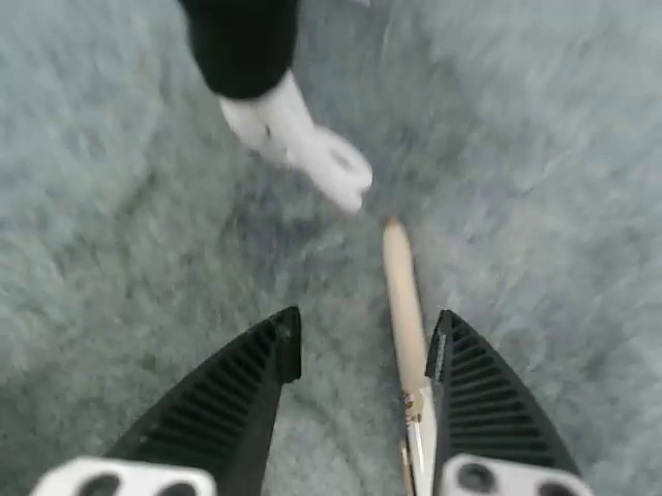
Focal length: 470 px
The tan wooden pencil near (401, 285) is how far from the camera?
18.0 cm.
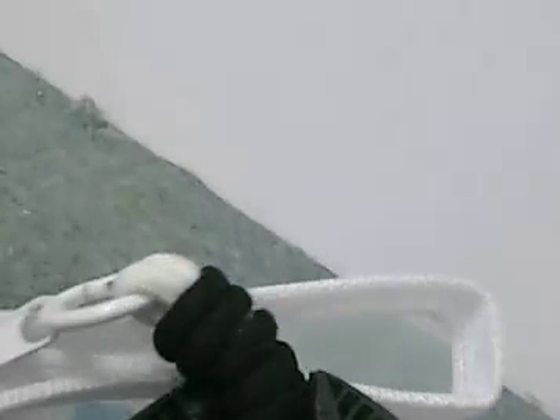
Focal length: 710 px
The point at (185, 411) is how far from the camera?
12.3 cm.
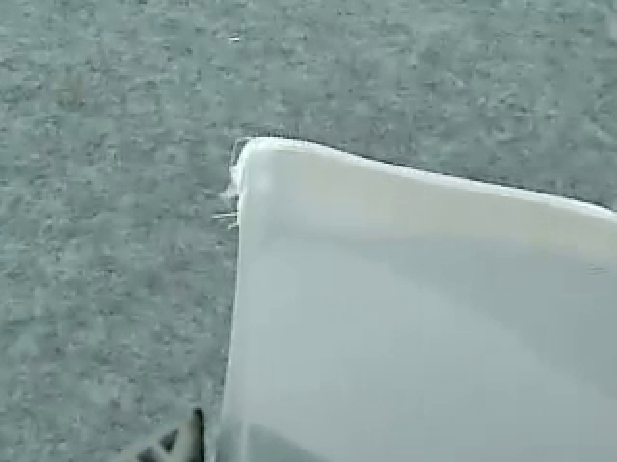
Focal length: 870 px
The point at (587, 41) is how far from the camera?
35.9 cm.
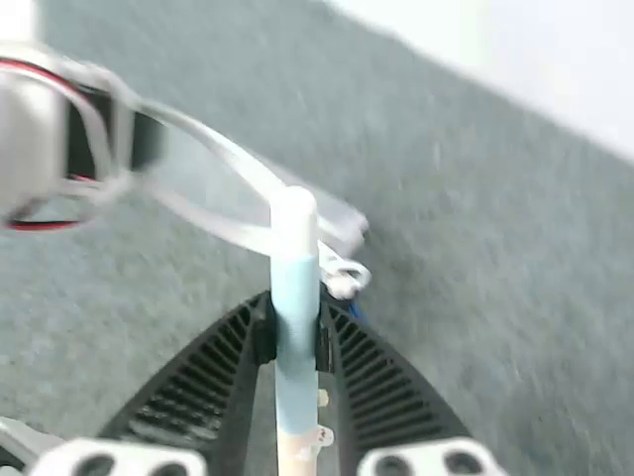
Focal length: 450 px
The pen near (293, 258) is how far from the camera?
11.3 cm.
